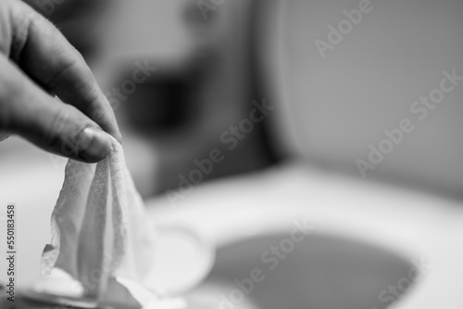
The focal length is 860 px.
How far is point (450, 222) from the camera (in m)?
0.62
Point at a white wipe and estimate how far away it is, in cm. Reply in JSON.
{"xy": [99, 232], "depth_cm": 45.0}
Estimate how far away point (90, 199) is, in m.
0.43
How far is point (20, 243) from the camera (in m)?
0.47
